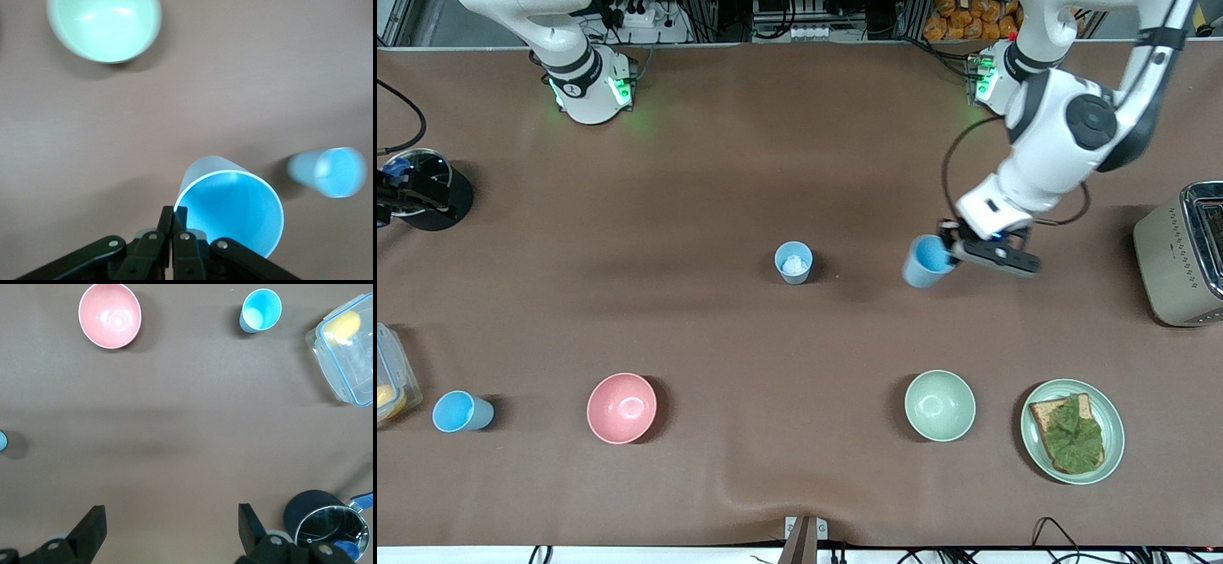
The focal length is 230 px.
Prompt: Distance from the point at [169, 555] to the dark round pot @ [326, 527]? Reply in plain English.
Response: Just about 0.432 meters.

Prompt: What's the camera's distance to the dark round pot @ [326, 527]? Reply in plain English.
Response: That's 0.584 meters.

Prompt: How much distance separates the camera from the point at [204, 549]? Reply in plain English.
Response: Roughly 0.636 meters.

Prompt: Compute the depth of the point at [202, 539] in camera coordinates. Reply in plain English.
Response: 0.630 meters, roughly.

